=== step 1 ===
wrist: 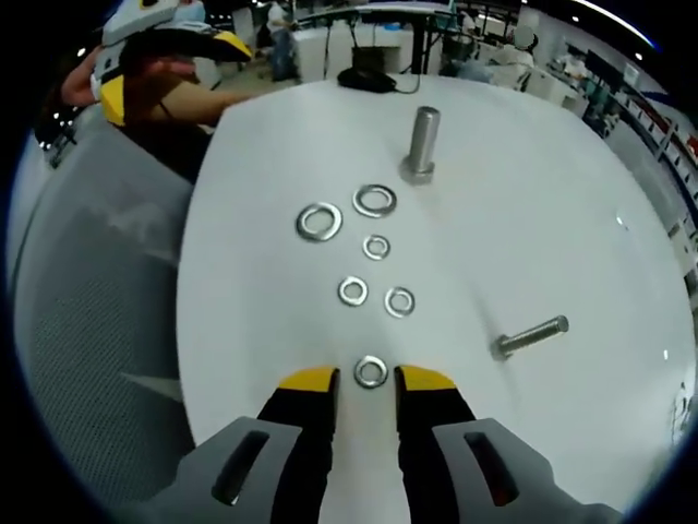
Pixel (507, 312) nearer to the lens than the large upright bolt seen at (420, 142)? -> Yes
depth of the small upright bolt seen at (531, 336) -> 9.0 centimeters
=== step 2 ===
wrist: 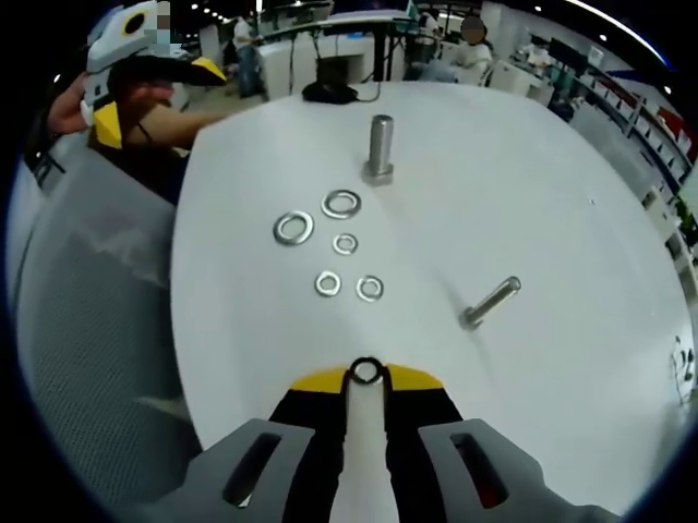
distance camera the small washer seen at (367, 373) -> 13.4 centimeters
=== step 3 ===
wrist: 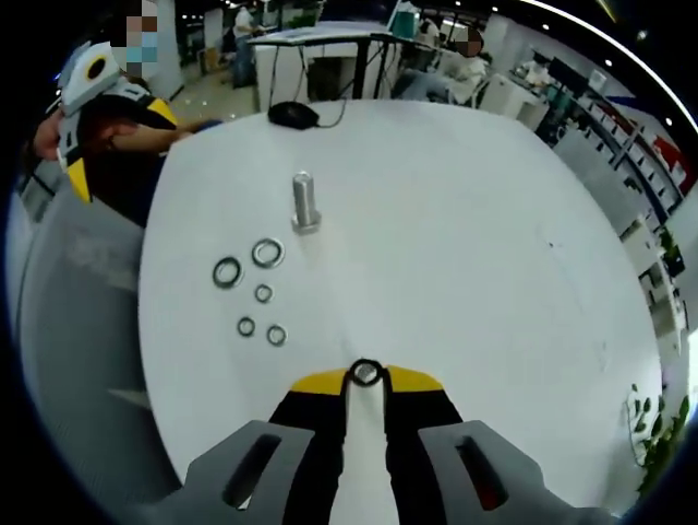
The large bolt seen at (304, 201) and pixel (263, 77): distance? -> 215.6 centimeters
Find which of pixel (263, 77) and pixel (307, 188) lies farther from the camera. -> Pixel (263, 77)
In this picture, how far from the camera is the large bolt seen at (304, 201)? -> 21.1 centimeters
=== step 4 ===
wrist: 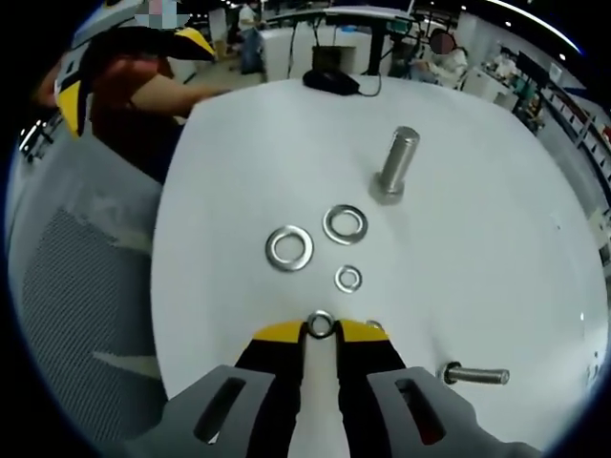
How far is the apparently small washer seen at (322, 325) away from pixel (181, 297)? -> 11.1 centimeters
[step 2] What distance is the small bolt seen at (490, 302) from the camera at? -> 11.8 centimeters
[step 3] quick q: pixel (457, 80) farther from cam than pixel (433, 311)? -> Yes
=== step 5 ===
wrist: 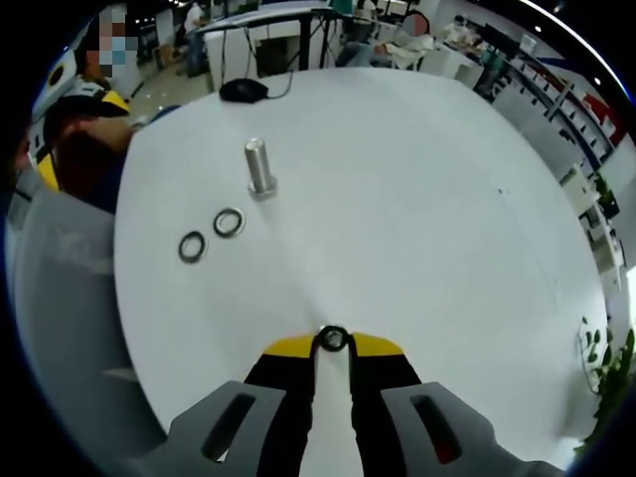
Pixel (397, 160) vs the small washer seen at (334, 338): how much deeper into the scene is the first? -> 14.5 centimeters
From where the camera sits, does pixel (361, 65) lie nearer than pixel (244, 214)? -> No
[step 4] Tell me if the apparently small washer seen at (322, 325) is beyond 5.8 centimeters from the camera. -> Yes
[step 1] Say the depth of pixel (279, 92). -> 33.1 centimeters
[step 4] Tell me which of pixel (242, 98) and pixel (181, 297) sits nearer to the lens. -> Pixel (181, 297)
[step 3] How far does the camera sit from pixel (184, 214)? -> 24.1 centimeters
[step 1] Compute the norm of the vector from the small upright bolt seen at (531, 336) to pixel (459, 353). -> 4.8 centimeters
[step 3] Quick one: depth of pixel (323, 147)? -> 33.0 centimeters
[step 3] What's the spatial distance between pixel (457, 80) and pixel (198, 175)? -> 201.9 centimeters
